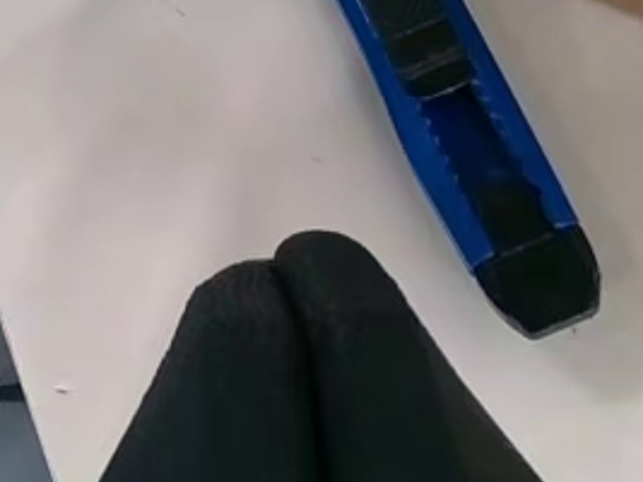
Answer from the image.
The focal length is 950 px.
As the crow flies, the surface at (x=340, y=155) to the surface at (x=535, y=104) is 0.029m.
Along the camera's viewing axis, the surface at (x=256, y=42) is 0.149m out.
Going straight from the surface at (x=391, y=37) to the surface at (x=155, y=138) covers 0.040m.
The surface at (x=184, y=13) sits 0.153m from the camera.
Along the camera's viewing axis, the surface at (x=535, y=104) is 0.139m out.
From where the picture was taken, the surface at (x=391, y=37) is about 0.137m away.
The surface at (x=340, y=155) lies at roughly 0.141m from the camera.
